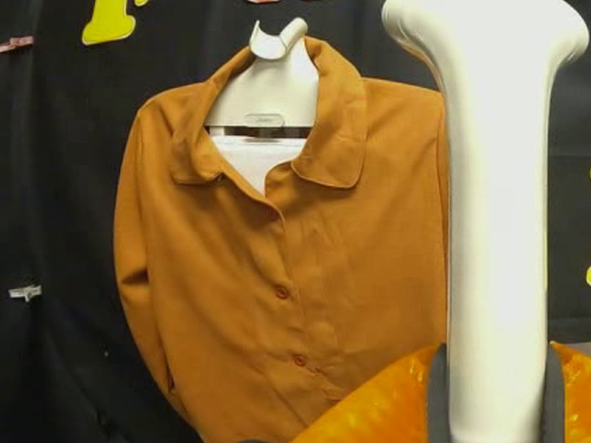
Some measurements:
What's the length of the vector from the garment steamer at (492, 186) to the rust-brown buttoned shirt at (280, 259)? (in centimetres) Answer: 40.1 cm
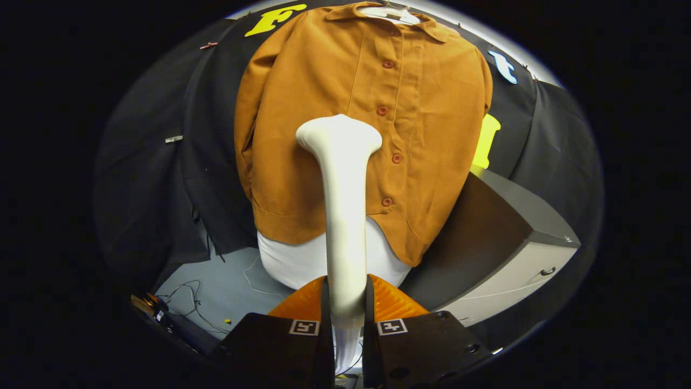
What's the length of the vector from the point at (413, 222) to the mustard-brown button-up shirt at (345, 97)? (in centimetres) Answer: 25.7 cm
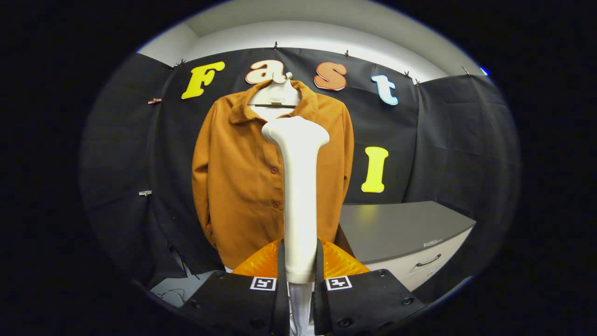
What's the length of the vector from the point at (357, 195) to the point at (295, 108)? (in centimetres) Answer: 71.5 cm
